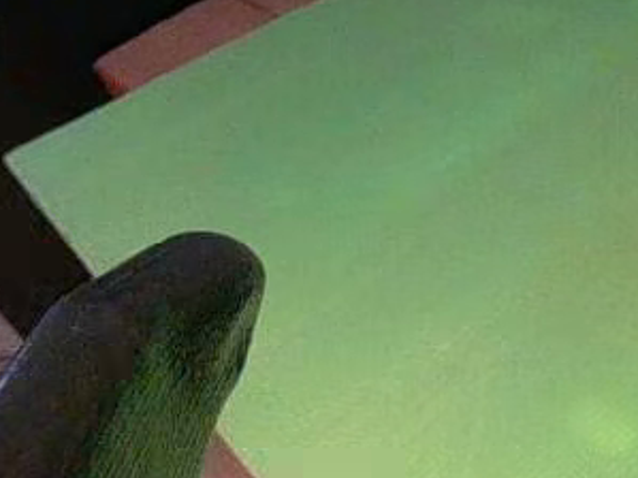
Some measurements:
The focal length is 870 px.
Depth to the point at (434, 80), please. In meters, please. 0.473 m.
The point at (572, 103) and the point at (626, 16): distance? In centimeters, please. 9.1 cm.
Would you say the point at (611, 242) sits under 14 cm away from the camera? No.
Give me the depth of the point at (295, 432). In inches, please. 12.3 in.
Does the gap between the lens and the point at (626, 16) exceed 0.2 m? Yes.
